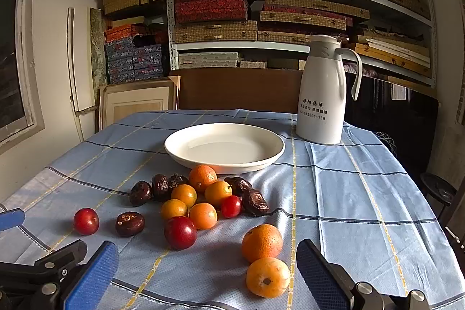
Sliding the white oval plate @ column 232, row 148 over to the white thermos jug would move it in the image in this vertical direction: up.
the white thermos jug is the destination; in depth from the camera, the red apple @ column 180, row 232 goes farther
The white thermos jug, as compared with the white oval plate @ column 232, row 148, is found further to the right in the image.
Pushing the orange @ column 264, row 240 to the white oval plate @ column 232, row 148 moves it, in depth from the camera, farther
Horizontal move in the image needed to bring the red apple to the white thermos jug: right.
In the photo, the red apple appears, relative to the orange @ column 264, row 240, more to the left.
